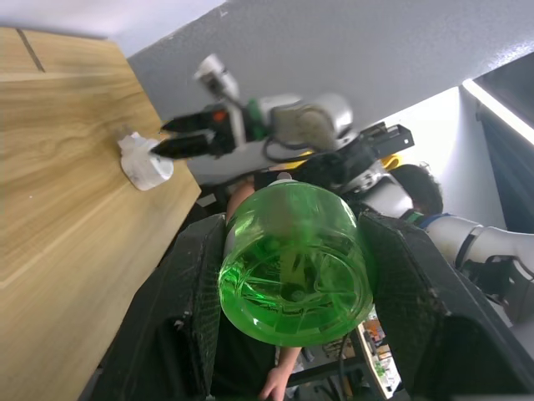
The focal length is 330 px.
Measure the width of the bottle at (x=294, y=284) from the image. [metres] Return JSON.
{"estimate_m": 0.037}
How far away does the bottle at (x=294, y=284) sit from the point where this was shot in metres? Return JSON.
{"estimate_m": 0.086}
